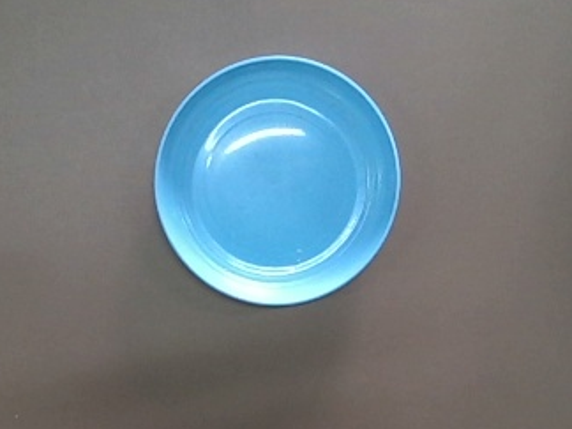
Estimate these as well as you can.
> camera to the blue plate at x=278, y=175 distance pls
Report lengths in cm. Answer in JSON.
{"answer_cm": 57.1}
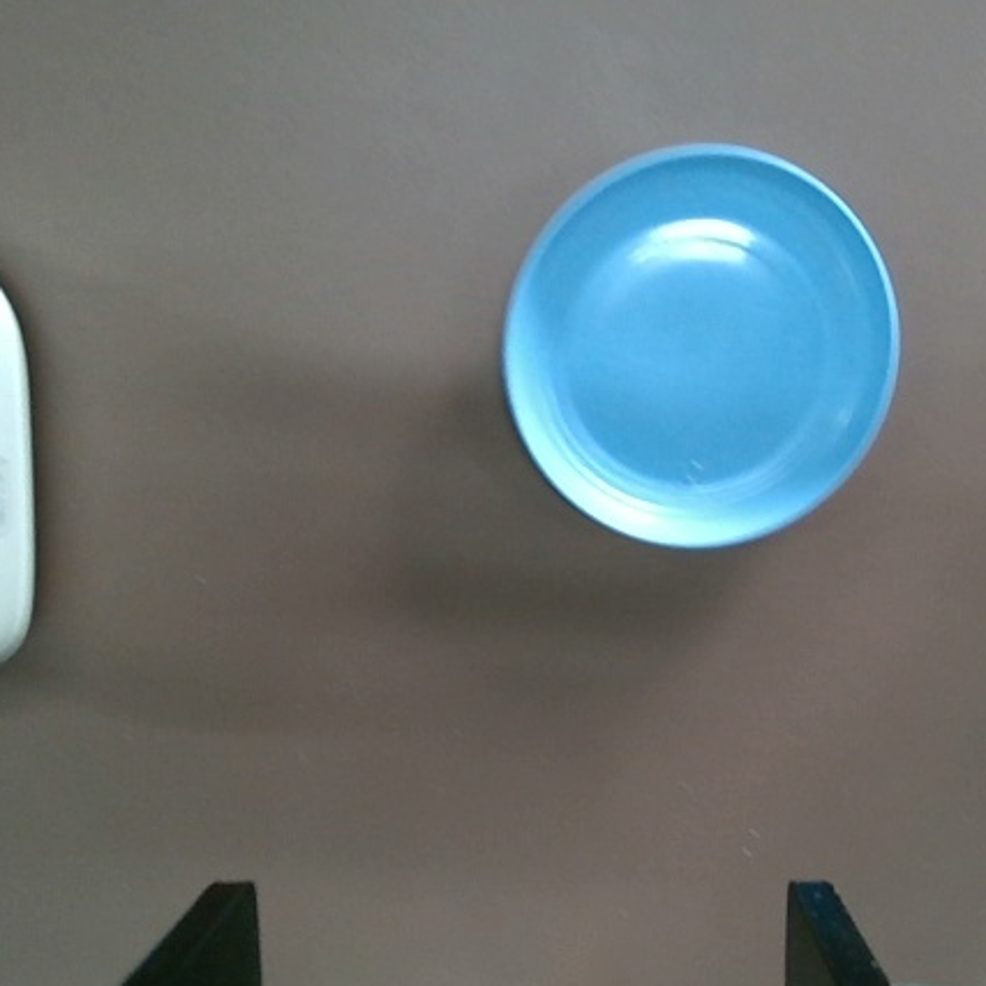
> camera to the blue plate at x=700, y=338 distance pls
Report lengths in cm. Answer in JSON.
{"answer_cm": 46.7}
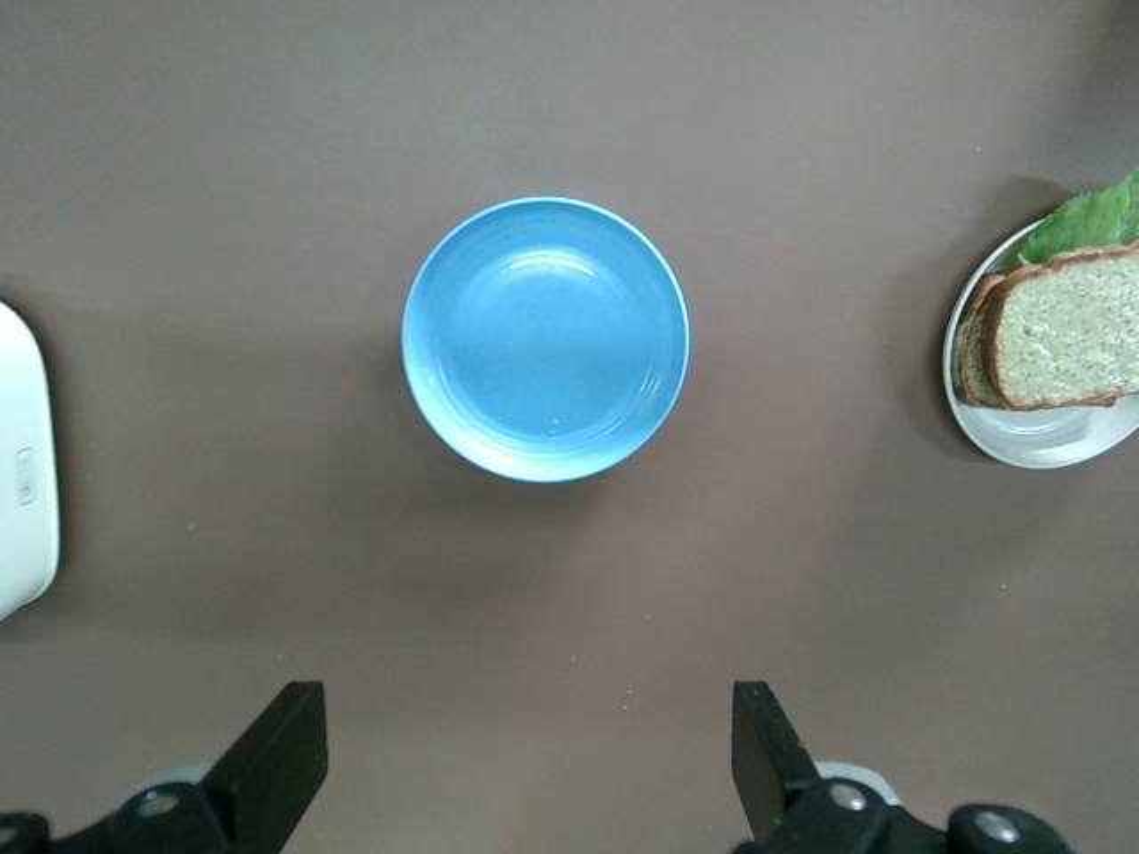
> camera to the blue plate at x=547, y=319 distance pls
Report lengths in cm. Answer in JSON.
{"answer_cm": 49.3}
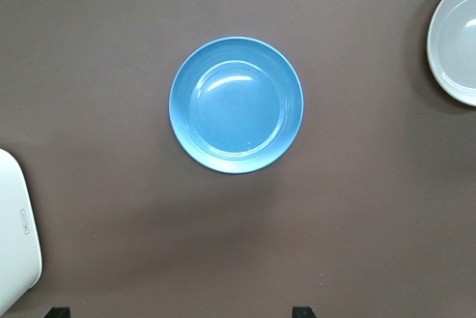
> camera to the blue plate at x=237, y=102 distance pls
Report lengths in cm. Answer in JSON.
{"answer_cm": 57.1}
